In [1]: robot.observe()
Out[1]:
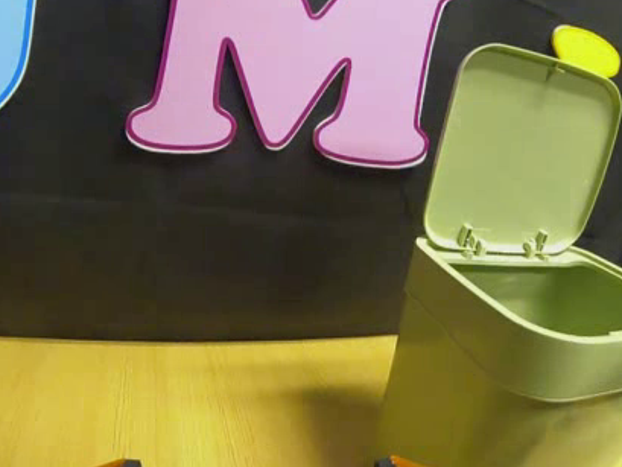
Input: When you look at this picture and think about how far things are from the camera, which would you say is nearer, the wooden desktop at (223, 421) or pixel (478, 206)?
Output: pixel (478, 206)
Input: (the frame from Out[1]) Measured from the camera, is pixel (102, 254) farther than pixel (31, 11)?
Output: yes
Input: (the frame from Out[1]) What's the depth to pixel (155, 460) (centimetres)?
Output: about 42.1 cm
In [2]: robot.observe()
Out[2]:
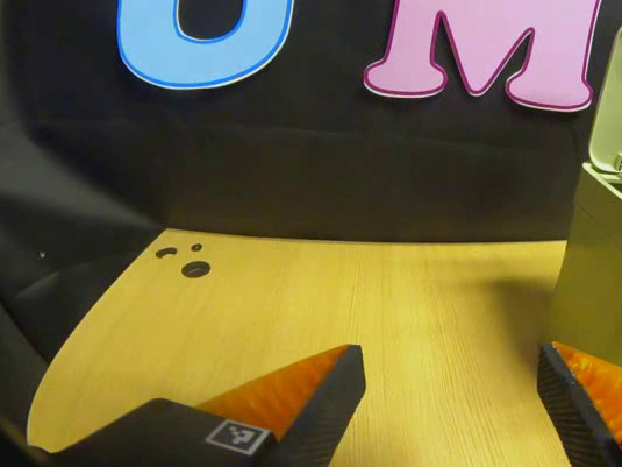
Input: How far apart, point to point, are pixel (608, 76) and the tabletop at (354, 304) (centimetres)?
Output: about 47.0 cm
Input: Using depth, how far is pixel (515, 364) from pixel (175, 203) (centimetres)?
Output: about 62.5 cm
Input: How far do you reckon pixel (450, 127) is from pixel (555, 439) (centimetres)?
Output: about 49.1 cm
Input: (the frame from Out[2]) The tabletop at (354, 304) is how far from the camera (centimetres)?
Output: about 54.1 cm
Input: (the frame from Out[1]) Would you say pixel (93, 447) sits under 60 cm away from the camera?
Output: yes
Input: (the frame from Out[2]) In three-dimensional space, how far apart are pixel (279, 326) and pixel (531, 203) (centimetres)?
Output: about 46.5 cm
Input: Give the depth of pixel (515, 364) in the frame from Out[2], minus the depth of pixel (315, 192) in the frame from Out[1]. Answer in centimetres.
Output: -17.3 cm
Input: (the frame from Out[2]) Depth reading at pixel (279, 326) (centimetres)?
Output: about 51.1 cm
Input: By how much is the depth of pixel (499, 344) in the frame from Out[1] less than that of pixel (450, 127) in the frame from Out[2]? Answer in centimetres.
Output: 21.8 cm
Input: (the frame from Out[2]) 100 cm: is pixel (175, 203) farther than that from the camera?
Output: no
